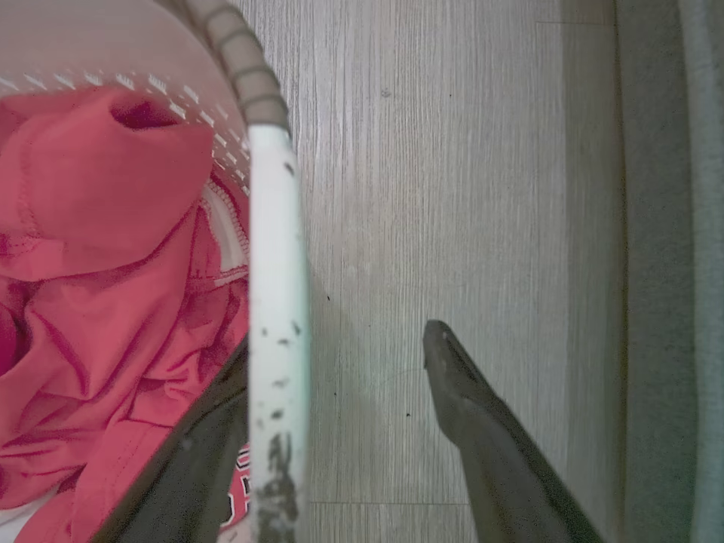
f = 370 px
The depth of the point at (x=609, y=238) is 23.1 centimetres.
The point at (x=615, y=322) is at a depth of 22.9 centimetres.
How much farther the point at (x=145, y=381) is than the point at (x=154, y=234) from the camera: 2.7 centimetres.
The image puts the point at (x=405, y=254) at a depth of 23.3 centimetres.
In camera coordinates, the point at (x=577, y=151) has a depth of 23.4 centimetres.
